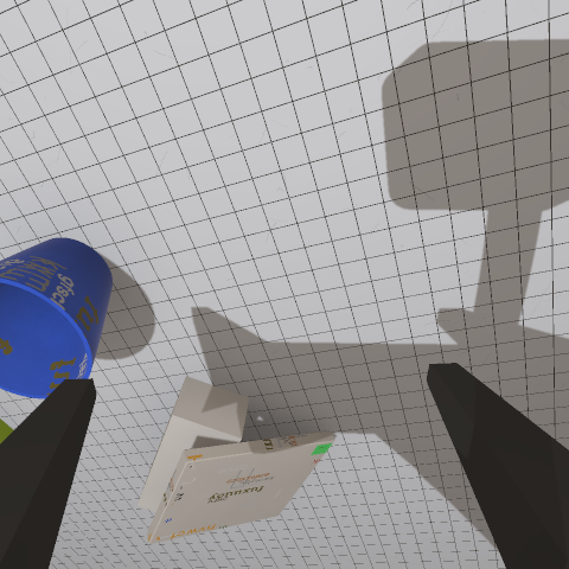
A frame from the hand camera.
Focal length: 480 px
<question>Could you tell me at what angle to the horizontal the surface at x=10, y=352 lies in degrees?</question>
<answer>78 degrees</answer>
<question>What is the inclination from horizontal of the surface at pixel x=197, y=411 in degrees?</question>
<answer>90 degrees</answer>
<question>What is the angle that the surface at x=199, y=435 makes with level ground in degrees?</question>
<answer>0 degrees</answer>
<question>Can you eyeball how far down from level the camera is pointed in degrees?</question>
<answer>56 degrees</answer>
